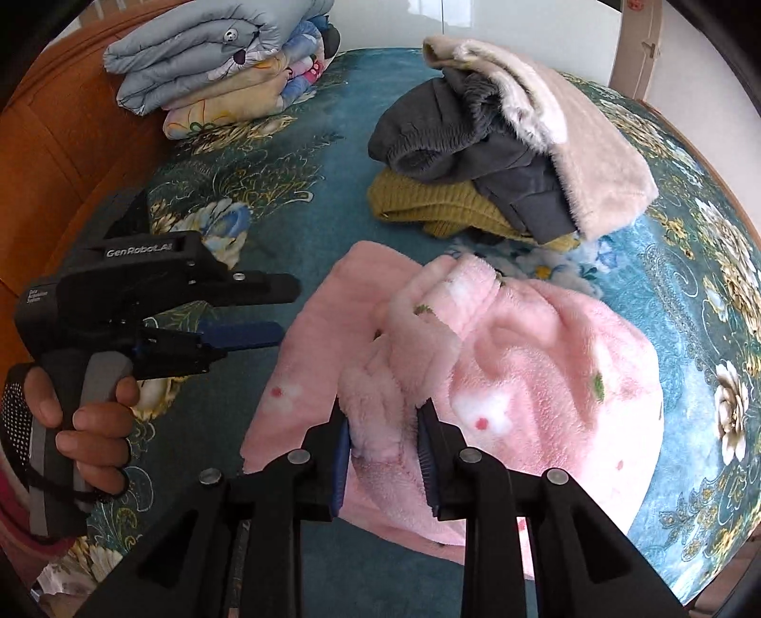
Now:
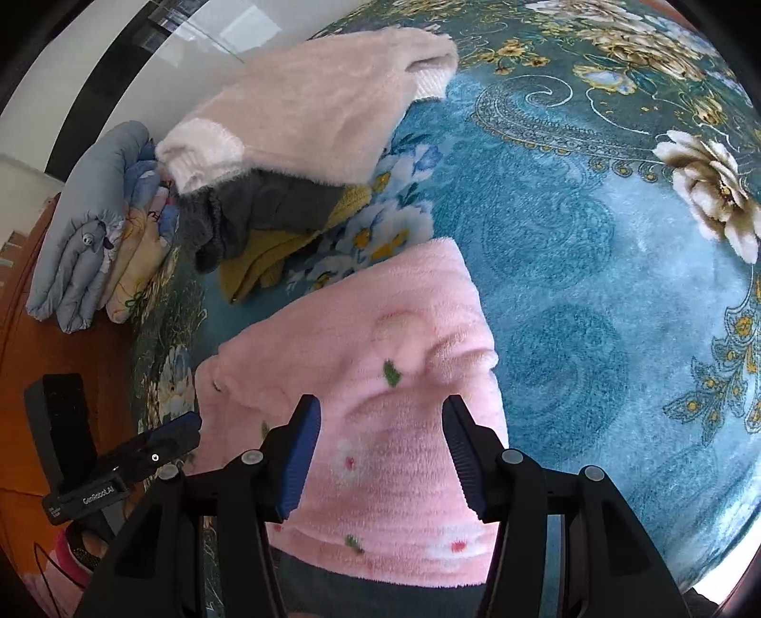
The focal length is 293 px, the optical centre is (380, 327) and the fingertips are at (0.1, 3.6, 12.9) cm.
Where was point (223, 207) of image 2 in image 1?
[483, 144]
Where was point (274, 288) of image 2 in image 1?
[432, 239]
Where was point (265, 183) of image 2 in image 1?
[530, 168]
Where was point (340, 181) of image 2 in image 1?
[586, 230]
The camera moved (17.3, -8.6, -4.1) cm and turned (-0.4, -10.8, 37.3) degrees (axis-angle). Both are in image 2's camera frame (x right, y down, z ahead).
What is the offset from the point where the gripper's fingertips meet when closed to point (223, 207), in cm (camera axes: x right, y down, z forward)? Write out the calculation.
In image 1: (483, 144)
Lens distortion: too large to triangulate
Depth by eye ≈ 25.5 cm
Right of the camera ≈ -16.3 cm
Down from the camera ≈ -12.5 cm
Offset = (right, down, depth) - fingertips = (-16.3, -12.5, 25.5) - (0.1, 3.6, 12.9) = (-16.4, -16.1, 12.6) cm
Is that point where the fingertips would close? no
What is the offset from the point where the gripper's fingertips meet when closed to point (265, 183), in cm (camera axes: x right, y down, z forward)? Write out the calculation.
In image 1: (530, 168)
Lens distortion: too large to triangulate
Depth by eye ≈ 24.2 cm
Right of the camera ≈ -11.0 cm
Down from the camera ≈ -13.8 cm
Offset = (right, down, depth) - fingertips = (-11.0, -13.8, 24.2) - (0.1, 3.6, 12.9) = (-11.1, -17.4, 11.3) cm
Is that point where the fingertips would close? no
